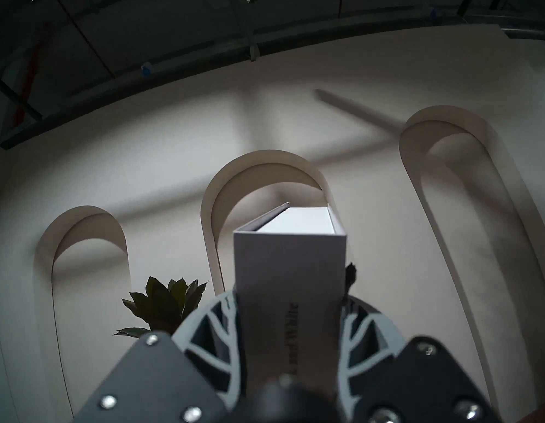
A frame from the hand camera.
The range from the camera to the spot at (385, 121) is 168 centimeters.
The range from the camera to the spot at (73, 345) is 161 centimeters.
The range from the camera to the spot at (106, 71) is 349 centimeters.
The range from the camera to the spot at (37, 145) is 196 centimeters.
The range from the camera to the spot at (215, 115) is 183 centimeters.
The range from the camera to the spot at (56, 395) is 142 centimeters.
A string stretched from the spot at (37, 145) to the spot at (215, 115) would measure 156 centimeters.
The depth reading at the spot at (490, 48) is 182 centimeters.
